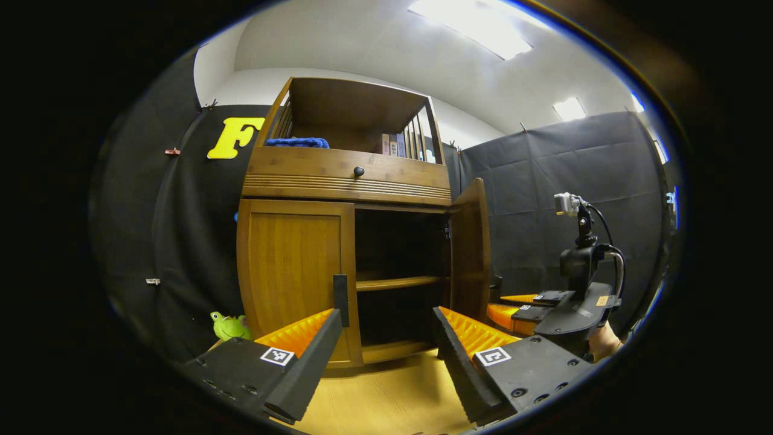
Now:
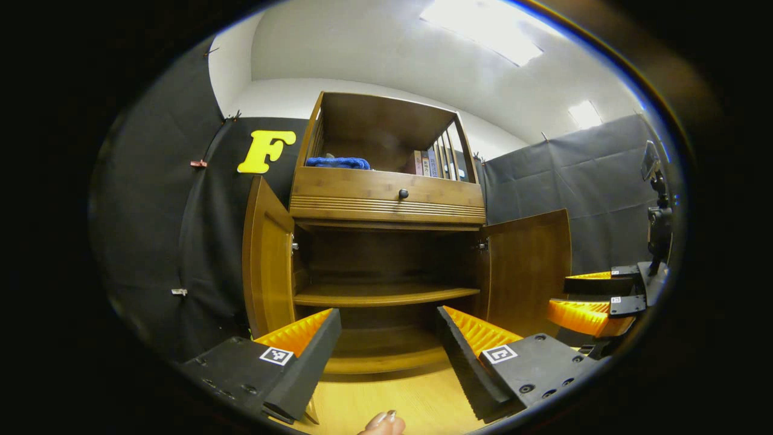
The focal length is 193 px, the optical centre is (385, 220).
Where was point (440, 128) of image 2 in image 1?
[411, 112]
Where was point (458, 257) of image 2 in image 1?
[424, 242]
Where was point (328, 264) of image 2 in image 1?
hidden
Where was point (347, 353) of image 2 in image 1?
hidden
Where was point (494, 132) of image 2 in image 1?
[472, 123]
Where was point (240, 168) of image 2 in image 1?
[210, 154]
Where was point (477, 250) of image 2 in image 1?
[443, 234]
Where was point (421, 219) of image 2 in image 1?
[378, 198]
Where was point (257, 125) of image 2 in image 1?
[231, 112]
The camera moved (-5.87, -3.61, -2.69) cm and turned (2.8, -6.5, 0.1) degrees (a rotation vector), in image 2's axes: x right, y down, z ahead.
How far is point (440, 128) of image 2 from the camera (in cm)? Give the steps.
In image 1: (411, 112)
Lens distortion: too large to triangulate
Depth by eye ≈ 82.8 cm
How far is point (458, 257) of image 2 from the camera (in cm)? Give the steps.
In image 1: (424, 242)
Lens distortion: too large to triangulate
Depth by eye ≈ 64.5 cm
